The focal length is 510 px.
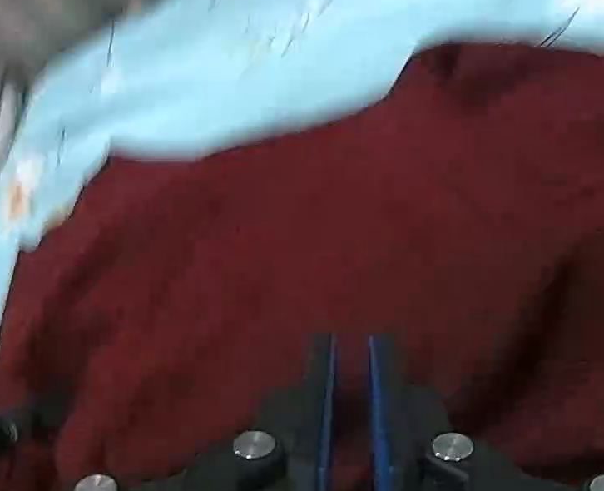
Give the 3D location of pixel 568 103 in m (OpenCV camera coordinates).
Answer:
(0.118, -0.063, 0.199)

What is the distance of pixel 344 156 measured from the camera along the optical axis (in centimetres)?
24.6

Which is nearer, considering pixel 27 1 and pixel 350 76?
pixel 350 76

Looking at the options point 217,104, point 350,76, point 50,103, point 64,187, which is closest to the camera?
point 350,76

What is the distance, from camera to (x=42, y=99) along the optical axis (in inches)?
22.45

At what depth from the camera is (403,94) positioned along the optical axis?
0.828 ft

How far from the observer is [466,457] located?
7.4 centimetres

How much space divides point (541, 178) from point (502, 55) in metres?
0.087

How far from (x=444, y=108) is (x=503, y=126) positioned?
0.033 m

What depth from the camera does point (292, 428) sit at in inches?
3.41

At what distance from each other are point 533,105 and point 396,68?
0.115 m

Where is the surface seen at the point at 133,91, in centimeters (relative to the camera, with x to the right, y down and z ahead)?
(-16.3, -14.4, 45.5)

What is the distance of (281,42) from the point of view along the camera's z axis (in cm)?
36.7

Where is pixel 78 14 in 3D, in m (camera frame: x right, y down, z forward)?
(-0.261, -0.257, 0.503)

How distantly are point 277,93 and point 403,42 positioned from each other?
0.096 m

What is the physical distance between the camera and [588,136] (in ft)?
0.605

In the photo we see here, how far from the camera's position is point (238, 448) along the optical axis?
0.258 ft

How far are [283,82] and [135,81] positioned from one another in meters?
0.191

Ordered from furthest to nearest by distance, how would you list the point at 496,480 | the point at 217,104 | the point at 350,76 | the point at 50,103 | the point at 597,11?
the point at 50,103 → the point at 217,104 → the point at 350,76 → the point at 597,11 → the point at 496,480

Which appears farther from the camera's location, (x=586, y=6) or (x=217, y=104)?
(x=217, y=104)

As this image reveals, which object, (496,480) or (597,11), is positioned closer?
(496,480)

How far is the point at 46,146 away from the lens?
514mm

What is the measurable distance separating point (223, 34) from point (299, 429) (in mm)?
398
